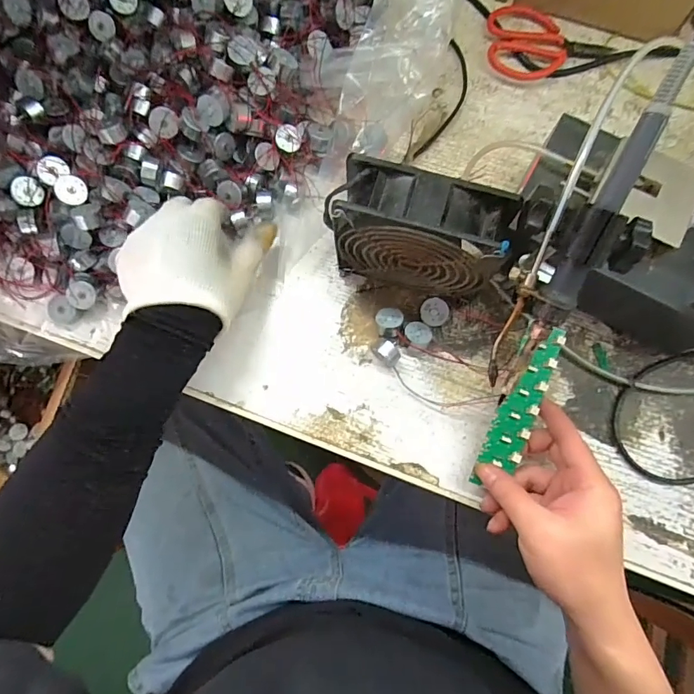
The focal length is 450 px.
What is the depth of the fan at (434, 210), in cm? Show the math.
Opposite edges: (323, 213), (510, 254)
Actual span ~ 14.8 cm
Span in the image = sqrt((510 - 323)**2 + (254 - 213)**2) = 191 px
Distance = focal length * actual span / span in the image = 450 * 14.8 / 191 = 34.9 cm
